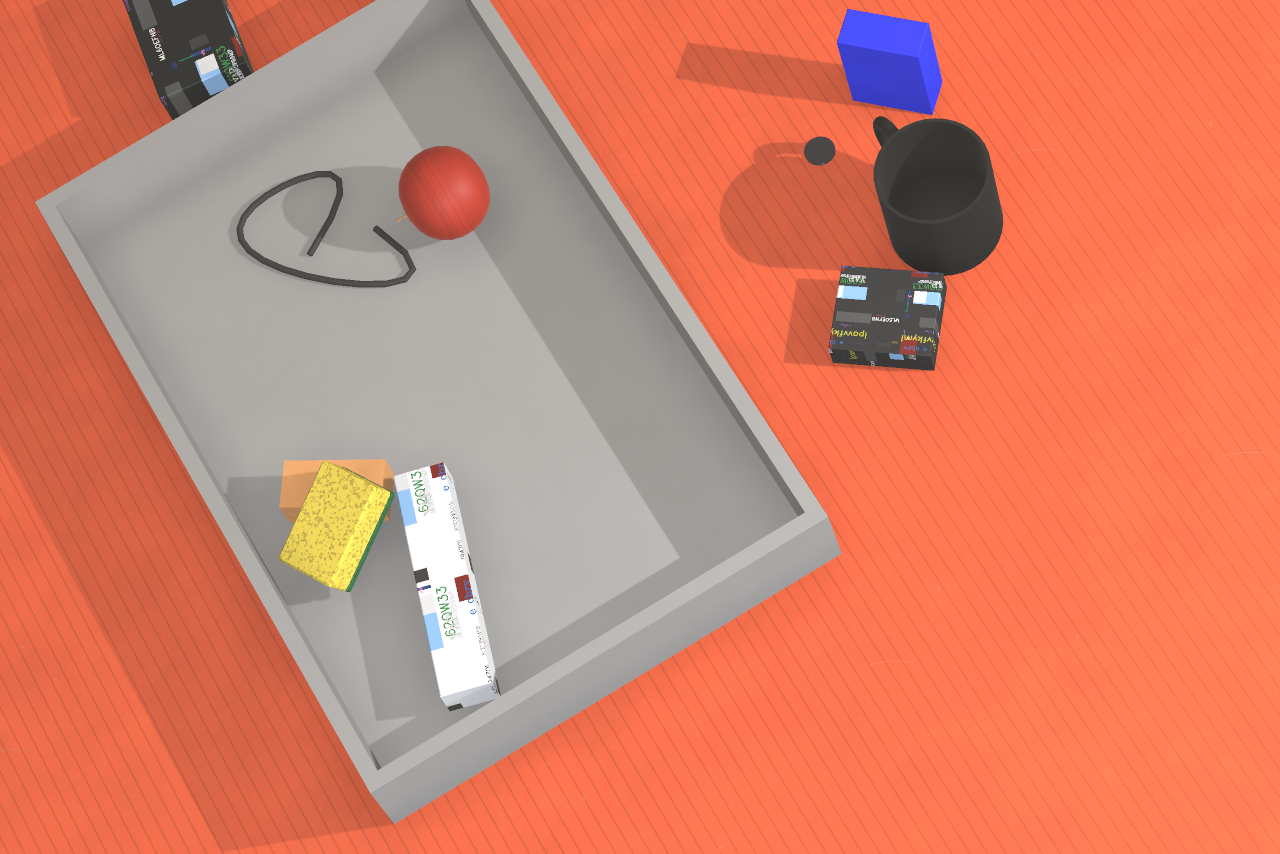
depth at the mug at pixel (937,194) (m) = 3.13
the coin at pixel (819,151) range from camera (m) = 3.17
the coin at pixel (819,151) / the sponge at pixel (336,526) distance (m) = 0.50
